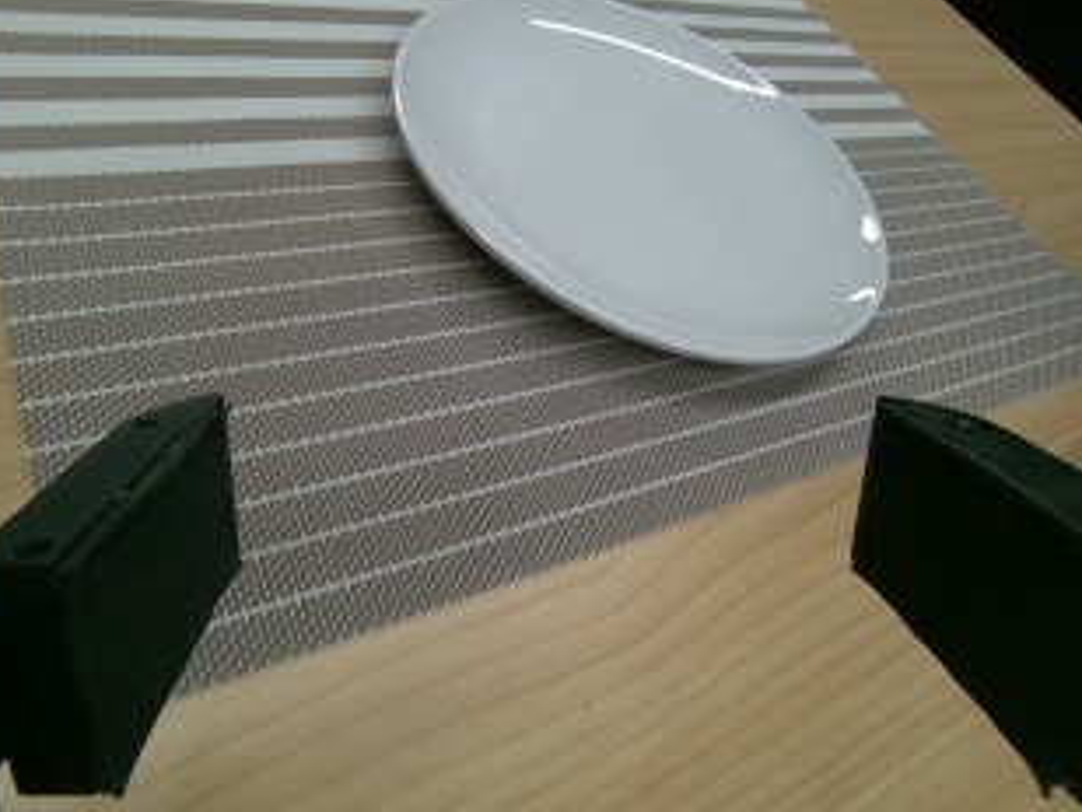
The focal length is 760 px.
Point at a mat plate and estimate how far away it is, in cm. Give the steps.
Pixel: (639, 166)
Opposite edges: (406, 36), (874, 316)
Apparent size = √((874 − 406)² + (316 − 36)²) = 545 px
Actual size ≈ 19.7 cm
Depth = focal length × actual size ÷ apparent size = 760 × 19.7 ÷ 545 = 27.5 cm
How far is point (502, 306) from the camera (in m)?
0.240
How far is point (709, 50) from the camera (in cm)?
34.9
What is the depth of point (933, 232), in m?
0.358
